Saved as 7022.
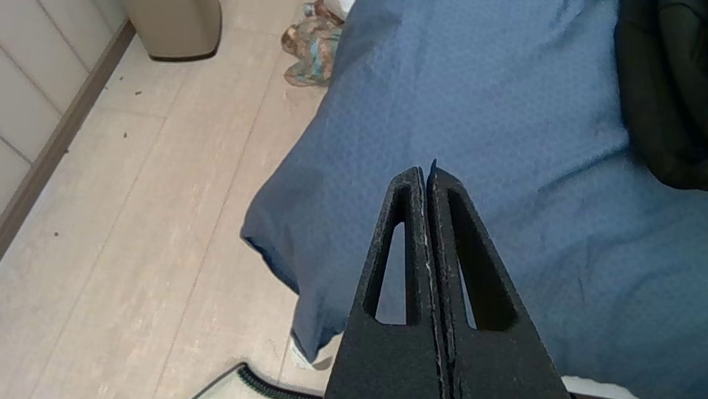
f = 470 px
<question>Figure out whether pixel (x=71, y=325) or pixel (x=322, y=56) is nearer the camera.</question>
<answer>Pixel (x=71, y=325), it seems.</answer>
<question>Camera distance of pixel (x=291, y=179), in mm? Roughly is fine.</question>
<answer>The depth is 401 mm.</answer>
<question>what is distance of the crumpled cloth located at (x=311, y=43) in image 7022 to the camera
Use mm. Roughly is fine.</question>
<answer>I'd say 1215 mm.</answer>
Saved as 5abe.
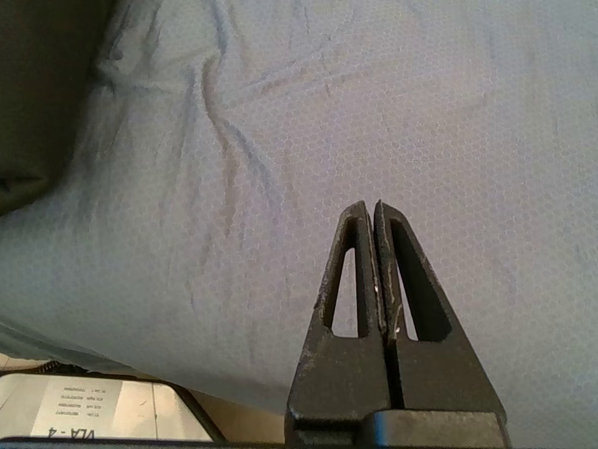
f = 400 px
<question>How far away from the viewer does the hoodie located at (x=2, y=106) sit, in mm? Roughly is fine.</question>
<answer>Estimated at 280 mm.</answer>
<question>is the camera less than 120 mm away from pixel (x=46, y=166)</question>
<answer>no</answer>
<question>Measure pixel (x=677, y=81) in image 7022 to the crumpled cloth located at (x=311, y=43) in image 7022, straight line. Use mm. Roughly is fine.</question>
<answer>About 997 mm apart.</answer>
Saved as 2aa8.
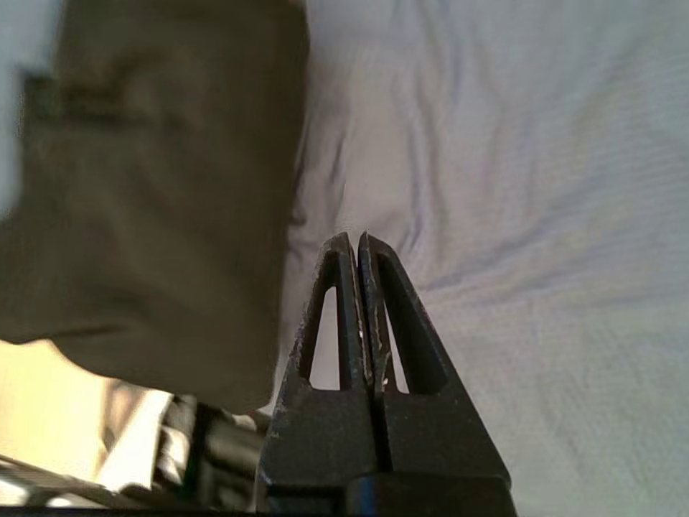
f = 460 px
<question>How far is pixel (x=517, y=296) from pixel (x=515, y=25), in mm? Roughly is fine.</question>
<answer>Around 209 mm.</answer>
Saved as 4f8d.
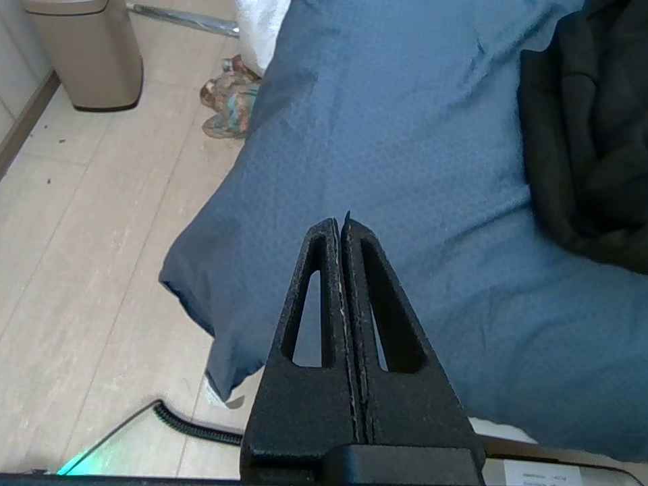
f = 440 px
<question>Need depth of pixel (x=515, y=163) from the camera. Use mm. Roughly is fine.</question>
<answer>Maybe 357 mm.</answer>
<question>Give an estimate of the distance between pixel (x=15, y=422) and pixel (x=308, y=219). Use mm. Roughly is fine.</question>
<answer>It's about 566 mm.</answer>
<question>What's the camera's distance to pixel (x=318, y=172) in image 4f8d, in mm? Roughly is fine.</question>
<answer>I'd say 333 mm.</answer>
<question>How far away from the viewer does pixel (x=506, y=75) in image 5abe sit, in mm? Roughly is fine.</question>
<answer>I'd estimate 360 mm.</answer>
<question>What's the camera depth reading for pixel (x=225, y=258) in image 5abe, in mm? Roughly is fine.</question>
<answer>Pixel (x=225, y=258) in image 5abe sits about 322 mm away.</answer>
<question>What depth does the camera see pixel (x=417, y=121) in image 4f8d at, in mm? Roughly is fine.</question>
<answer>Somewhere near 353 mm.</answer>
